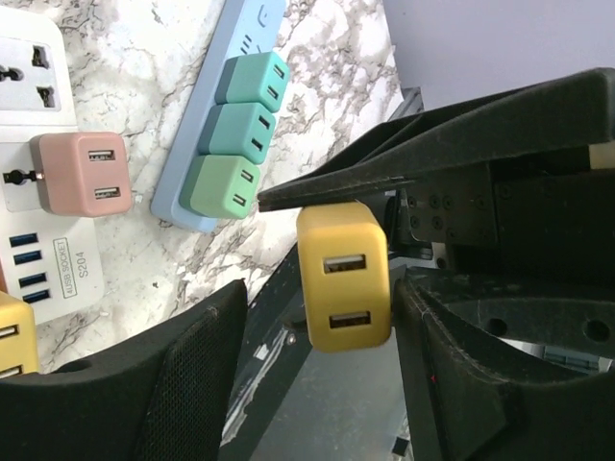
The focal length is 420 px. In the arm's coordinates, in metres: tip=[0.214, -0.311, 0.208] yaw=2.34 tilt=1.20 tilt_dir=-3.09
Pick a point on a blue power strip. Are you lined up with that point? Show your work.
Blue power strip: pixel (247, 29)
Where the gripper would land if lowered vertically: (71, 255)
Error right in the picture ≈ 0.144 m
Error up in the picture ≈ 0.168 m
Picture right, in the arm's axes = (cos(yaw), sin(yaw)) = (cos(2.34), sin(2.34)) = (-0.696, 0.718)
Picture up, in the arm's axes = (-sin(yaw), cos(yaw)) = (-0.718, -0.696)
Move = error right * picture right + error up * picture up = 0.144 * (-0.696, 0.718) + 0.168 * (-0.718, -0.696) = (-0.221, -0.014) m
Target = tip + move = (0.214, -0.311) + (-0.221, -0.014) = (-0.007, -0.325) m
Distance to move = sqrt((-0.221)^2 + (-0.014)^2) = 0.221 m
Lined up (within 0.02 m)? 0.221 >= 0.02, so no
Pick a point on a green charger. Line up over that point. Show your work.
Green charger: pixel (218, 191)
Where the gripper would land if lowered vertically: (71, 255)
Error right in the picture ≈ 0.077 m
Error up in the picture ≈ 0.034 m
Picture right, in the arm's axes = (cos(yaw), sin(yaw)) = (cos(2.34), sin(2.34)) = (-0.696, 0.718)
Picture up, in the arm's axes = (-sin(yaw), cos(yaw)) = (-0.718, -0.696)
Move = error right * picture right + error up * picture up = 0.077 * (-0.696, 0.718) + 0.034 * (-0.718, -0.696) = (-0.078, 0.032) m
Target = tip + move = (0.214, -0.311) + (-0.078, 0.032) = (0.136, -0.279) m
Distance to move = sqrt((-0.078)^2 + 0.032^2) = 0.084 m
Lined up already (within 0.02 m)? 0.084 >= 0.02, so no
